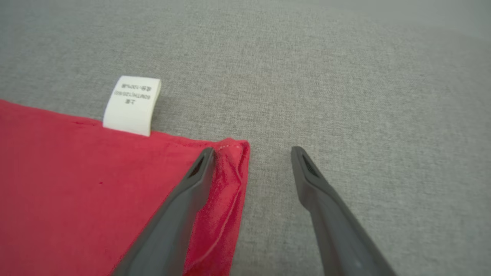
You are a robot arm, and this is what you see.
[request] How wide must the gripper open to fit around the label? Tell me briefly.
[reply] Roughly 0.025m.
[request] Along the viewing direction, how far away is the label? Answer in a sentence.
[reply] The camera is 0.100m from the label.
